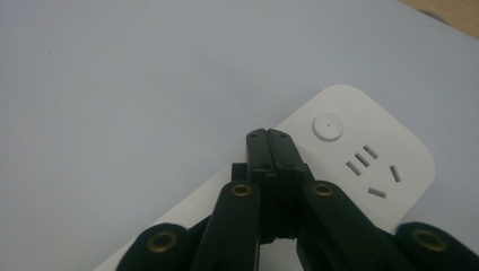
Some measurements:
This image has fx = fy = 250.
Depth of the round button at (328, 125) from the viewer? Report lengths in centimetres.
11.9 cm.
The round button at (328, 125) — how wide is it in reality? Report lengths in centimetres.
1.4 cm.
